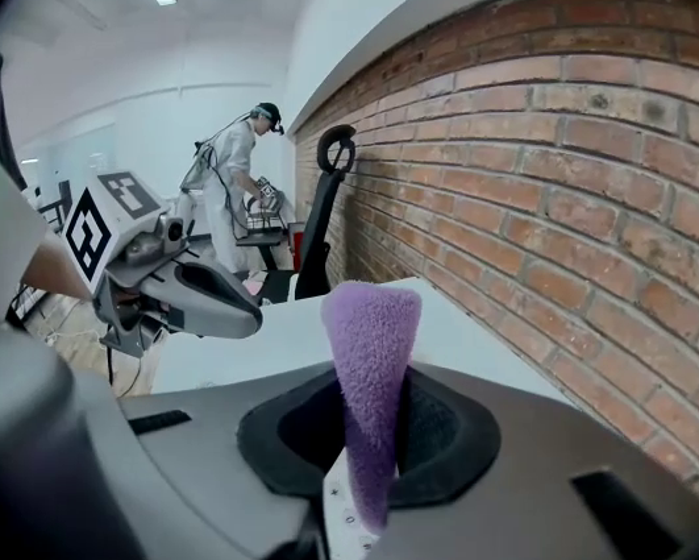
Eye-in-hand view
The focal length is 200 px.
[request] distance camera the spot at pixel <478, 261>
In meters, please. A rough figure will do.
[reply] 0.36 meters
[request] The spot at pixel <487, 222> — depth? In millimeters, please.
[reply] 322 millimeters
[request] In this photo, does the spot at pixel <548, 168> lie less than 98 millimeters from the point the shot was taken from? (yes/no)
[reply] no
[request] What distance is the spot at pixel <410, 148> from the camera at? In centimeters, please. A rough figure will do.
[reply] 47 centimeters
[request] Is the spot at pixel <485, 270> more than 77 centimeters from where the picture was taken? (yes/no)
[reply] no
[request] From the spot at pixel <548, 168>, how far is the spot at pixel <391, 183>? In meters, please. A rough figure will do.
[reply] 0.45 meters
